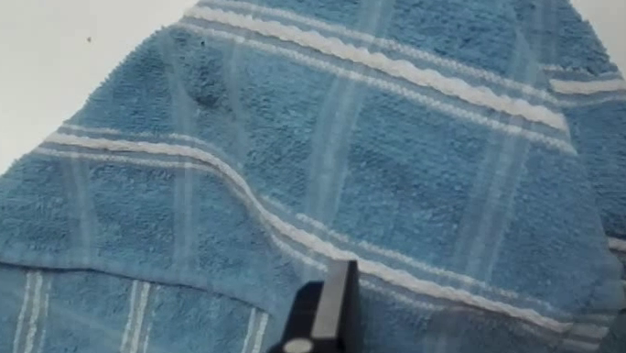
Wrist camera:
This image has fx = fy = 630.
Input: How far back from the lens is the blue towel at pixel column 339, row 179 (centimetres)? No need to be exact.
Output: I'd say 19 centimetres.
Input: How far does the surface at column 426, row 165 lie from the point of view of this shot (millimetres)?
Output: The depth is 173 millimetres.
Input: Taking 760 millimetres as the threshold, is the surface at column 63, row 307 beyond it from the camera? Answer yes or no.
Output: No
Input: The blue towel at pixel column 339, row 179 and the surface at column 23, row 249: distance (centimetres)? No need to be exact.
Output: Estimated: 19 centimetres.
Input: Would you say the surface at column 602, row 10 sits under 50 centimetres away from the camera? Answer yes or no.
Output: Yes
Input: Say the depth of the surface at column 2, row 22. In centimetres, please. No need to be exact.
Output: Maybe 31 centimetres.
